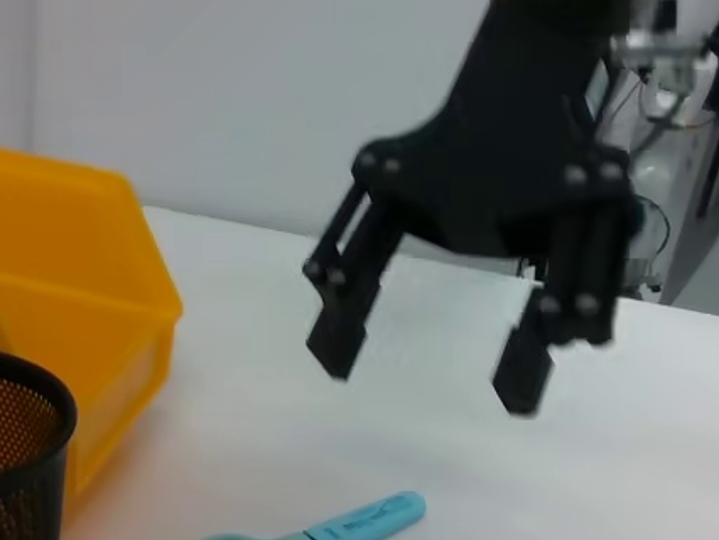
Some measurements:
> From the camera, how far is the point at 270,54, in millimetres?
784mm.
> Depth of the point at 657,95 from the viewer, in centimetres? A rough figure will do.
179cm.
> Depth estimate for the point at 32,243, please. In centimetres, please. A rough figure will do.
48cm.
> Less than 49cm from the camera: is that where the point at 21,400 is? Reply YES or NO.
YES.
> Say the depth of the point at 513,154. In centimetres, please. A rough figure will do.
34cm.
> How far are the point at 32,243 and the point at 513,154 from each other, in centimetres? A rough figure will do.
25cm.
